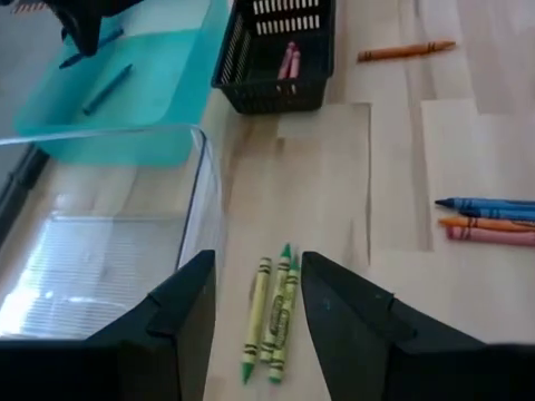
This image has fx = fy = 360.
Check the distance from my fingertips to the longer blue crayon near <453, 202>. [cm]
23.1 centimetres.

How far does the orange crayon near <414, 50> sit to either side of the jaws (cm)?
18.0 centimetres right.

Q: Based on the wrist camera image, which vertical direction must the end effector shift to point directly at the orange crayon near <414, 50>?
Up.

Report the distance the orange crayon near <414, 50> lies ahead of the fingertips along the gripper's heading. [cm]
30.3 centimetres.

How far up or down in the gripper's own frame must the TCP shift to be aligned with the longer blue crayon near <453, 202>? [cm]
3.7 centimetres down.

